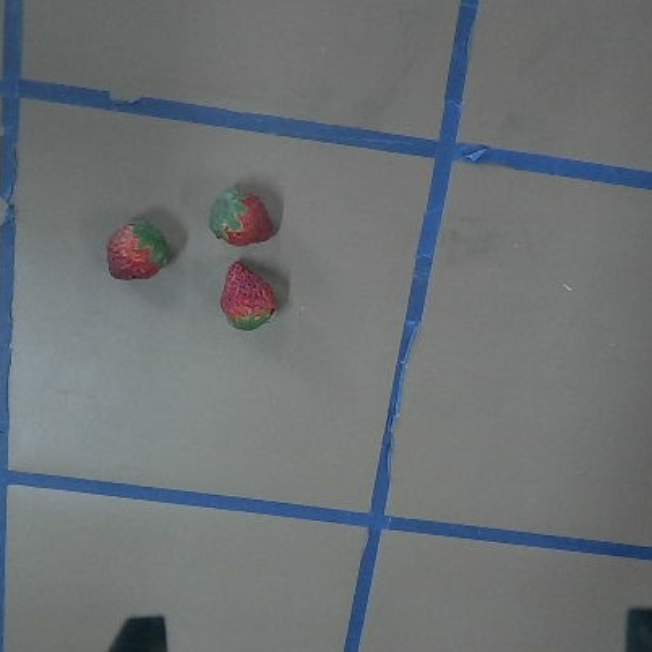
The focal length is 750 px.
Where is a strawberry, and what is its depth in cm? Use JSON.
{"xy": [247, 299], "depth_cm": 42.3}
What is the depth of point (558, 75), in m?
0.417
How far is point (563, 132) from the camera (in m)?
0.425
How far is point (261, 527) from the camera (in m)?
0.493
